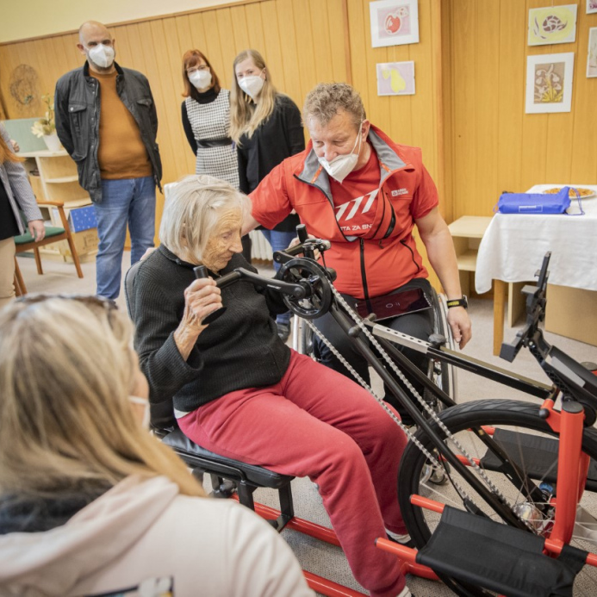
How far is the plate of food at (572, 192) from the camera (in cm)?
281.0
